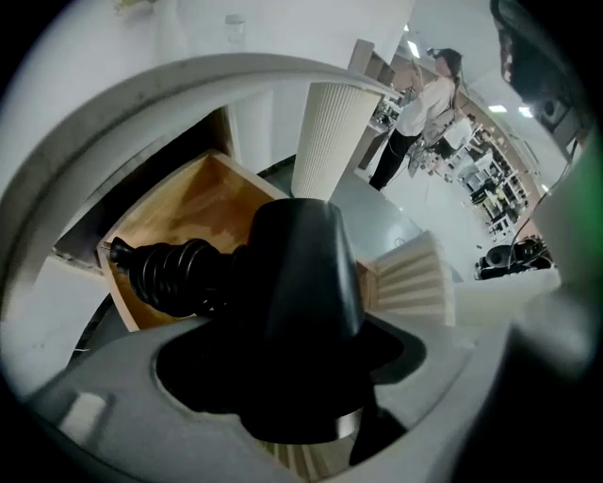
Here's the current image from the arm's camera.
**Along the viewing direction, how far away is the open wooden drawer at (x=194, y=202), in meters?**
roughly 0.202 meters

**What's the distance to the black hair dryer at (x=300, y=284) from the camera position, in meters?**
roughly 0.087 meters

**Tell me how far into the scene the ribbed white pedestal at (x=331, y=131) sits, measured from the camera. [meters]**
roughly 0.480 meters

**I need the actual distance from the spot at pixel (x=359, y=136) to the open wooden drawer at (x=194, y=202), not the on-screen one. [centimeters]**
roughly 67.1 centimeters

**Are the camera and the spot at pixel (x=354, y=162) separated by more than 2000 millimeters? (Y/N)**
N

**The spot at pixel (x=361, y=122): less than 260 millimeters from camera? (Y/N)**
N

